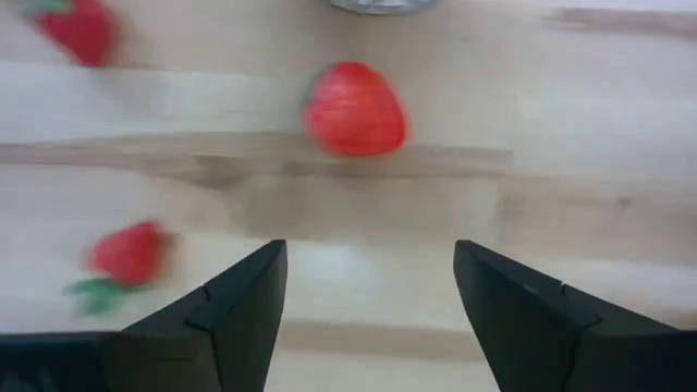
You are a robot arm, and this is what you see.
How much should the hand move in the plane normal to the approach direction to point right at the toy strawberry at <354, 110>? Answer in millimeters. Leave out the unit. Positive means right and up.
[-7, 36]
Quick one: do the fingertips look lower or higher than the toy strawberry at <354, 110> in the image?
lower
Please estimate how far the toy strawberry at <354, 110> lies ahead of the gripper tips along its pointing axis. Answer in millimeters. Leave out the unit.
59
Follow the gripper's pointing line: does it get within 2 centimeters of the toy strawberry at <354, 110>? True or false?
false
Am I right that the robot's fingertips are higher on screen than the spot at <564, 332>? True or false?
true
